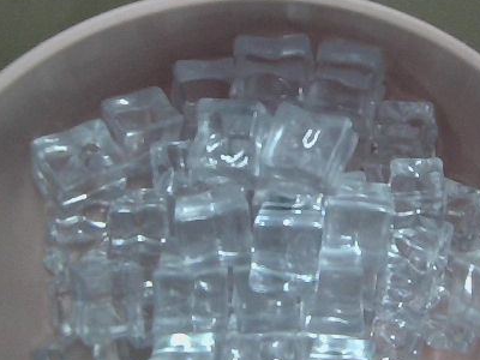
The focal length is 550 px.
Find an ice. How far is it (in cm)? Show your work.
Position in the image: (79, 162)
Edges: (66, 129), (88, 195)
Size in pixels = sqrt((88 - 66)^2 + (195 - 129)^2) = 70 px
True size: about 2.3 cm
Depth = focal length * true size / size in pixels = 550 * 2.3 / 70 = 18.1 cm
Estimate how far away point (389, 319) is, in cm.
19.9
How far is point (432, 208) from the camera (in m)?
0.192
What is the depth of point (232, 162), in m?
0.175
